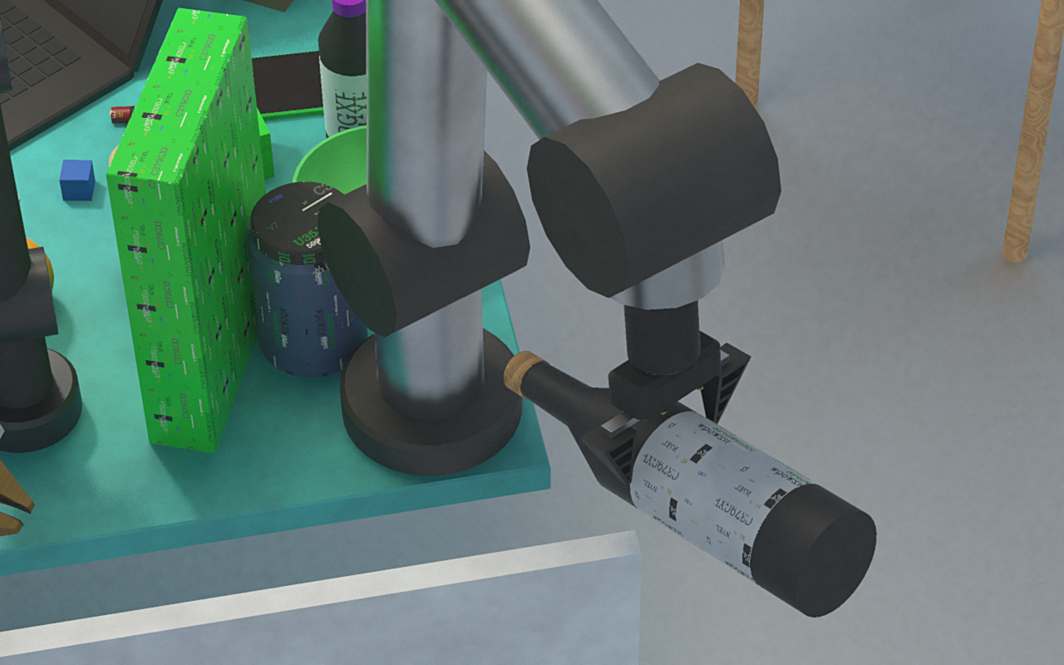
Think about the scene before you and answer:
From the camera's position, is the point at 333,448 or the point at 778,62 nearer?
the point at 333,448

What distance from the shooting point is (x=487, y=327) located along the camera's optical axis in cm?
235.7

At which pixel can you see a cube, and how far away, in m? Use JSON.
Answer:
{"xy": [77, 179], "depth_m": 2.442}

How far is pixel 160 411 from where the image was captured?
2244 millimetres

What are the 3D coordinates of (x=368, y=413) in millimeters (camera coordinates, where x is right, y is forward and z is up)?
(-126, 2249, -62)

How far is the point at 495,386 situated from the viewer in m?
2.266

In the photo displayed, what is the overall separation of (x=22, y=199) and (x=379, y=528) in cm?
69.8

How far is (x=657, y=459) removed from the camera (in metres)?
1.917

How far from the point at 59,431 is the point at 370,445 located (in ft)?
0.798

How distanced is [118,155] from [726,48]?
155.7cm

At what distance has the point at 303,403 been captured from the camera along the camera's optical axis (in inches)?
90.68

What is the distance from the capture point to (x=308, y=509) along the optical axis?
2239 millimetres

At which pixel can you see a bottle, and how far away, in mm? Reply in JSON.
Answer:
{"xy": [720, 493], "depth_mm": 1883}

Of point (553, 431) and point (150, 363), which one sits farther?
point (553, 431)

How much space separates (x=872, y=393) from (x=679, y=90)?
4.566 feet

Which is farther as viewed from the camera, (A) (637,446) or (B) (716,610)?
(B) (716,610)

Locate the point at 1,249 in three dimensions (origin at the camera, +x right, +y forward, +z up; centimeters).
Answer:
(-38.8, 213.6, 6.0)

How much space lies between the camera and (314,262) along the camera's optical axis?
2225 millimetres

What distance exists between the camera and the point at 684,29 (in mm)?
3547
